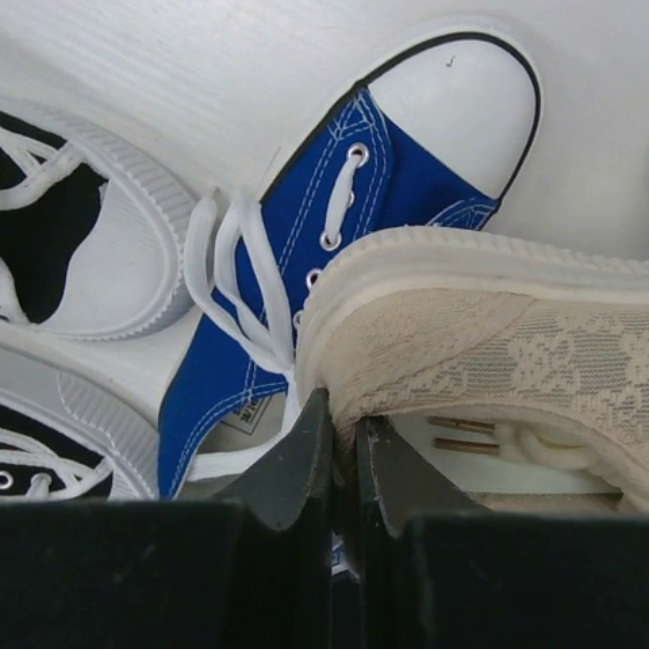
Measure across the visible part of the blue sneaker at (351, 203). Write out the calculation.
True span ≈ 21.5 cm
Endpoints: (164, 400), (503, 44)
Span in the image = √((503 - 164)² + (400 - 44)²) = 492 px
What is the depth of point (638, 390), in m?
0.120
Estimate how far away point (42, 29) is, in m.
0.214
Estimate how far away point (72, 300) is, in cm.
22.4
